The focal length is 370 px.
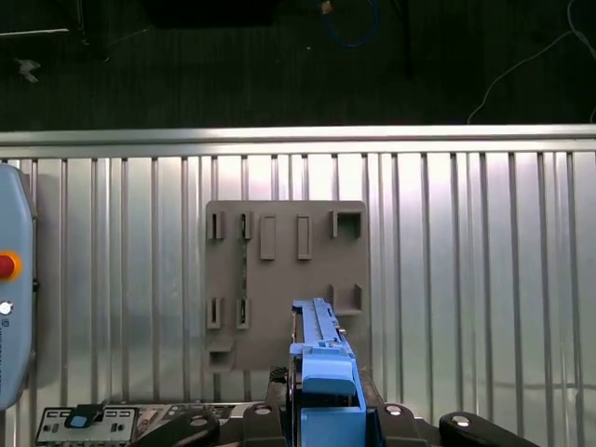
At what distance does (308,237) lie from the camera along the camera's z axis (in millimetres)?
466

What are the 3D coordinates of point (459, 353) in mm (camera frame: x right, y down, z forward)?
(214, 166, 486)

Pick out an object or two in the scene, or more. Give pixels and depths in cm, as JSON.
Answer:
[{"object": "pendant", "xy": [10, 289], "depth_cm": 43.2}, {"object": "disk", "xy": [321, 358], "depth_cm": 13.2}, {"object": "grey fixture plate", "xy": [283, 279], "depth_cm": 47.1}]

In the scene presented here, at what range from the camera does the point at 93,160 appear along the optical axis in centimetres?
48.5

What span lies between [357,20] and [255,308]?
122.6cm

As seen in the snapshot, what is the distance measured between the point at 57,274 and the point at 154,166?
190mm

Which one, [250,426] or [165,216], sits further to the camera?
[165,216]

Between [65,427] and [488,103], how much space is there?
1.477 meters

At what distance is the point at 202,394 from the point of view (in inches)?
18.74

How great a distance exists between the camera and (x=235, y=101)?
1.309m

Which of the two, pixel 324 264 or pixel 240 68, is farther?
pixel 240 68

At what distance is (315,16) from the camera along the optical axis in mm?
1310

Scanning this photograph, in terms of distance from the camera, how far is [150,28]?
1.305 meters

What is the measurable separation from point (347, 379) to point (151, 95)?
4.608 ft

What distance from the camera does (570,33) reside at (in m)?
1.336

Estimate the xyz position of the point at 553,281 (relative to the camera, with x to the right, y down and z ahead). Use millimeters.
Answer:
(343, 72, 490)

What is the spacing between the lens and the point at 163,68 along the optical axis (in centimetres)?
130.7

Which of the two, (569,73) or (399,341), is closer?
(399,341)
